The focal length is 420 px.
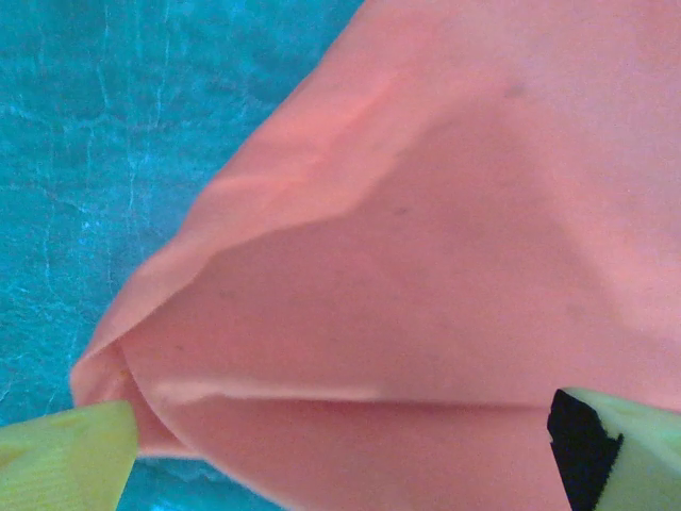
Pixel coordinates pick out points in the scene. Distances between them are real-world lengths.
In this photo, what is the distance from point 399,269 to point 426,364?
35mm

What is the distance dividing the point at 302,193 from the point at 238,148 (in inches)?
1.02

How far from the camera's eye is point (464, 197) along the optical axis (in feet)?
0.498

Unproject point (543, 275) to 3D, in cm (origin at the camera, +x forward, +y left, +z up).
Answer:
(15.7, -7.8, -0.7)

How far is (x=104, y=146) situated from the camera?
13.2 centimetres

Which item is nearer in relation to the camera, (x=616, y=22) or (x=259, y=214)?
(x=259, y=214)

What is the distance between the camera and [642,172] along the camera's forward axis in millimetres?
166

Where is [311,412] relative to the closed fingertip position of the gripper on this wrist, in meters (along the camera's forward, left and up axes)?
(0.048, 0.009, -0.018)

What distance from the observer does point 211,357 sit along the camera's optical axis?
5.29 inches

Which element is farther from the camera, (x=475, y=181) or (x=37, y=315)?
(x=475, y=181)

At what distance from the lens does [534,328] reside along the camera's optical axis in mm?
156

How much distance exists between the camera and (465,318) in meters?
0.152

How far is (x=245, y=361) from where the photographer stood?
136 mm

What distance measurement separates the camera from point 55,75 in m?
0.130

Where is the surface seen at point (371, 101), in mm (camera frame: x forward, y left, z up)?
(147, -13, 54)

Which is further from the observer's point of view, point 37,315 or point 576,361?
point 576,361

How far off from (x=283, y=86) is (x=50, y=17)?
0.074 m

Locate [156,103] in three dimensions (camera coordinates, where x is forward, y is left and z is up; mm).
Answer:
(135, 58, 50)

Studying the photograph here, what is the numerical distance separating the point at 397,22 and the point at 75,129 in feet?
0.375

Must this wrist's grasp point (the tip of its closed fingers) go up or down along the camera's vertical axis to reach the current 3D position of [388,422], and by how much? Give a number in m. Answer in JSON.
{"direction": "down", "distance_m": 0.023}

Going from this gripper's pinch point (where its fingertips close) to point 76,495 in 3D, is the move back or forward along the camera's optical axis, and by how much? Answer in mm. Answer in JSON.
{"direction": "back", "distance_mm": 19}

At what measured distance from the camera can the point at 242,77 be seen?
14.0 cm

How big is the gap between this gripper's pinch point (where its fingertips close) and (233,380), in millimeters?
55

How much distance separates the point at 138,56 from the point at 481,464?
0.183m

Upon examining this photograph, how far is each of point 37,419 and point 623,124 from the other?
0.210 meters
